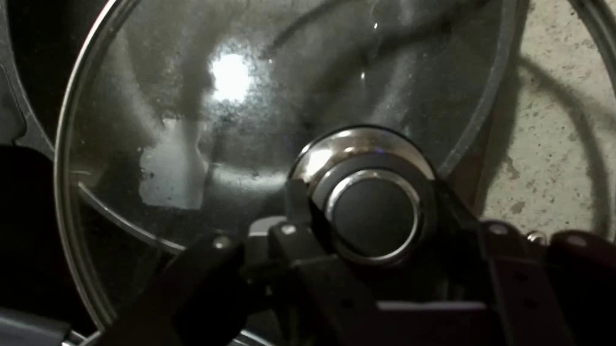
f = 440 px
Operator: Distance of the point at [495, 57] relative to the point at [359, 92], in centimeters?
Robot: 8.1 cm
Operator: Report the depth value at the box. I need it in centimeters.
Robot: no box in this image
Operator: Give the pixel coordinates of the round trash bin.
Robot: not found
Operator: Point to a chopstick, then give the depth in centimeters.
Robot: not in frame
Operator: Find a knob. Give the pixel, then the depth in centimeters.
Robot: [372, 214], 15.0 cm
